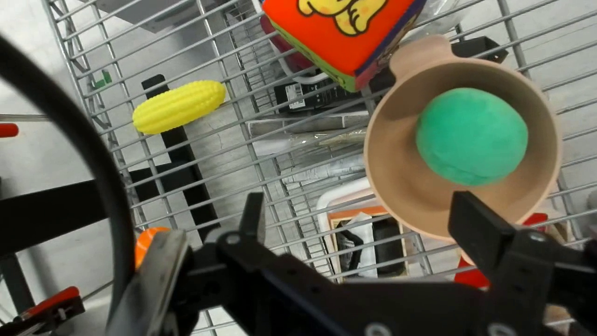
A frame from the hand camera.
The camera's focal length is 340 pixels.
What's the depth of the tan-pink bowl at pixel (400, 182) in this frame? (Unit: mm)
275 millimeters
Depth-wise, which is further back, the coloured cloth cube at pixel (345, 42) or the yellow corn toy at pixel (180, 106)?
the yellow corn toy
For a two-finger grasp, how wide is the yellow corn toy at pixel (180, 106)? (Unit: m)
0.031 meters
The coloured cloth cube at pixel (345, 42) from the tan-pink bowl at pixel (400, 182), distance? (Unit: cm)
12.3 centimeters
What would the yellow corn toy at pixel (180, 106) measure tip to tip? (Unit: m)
0.090 meters
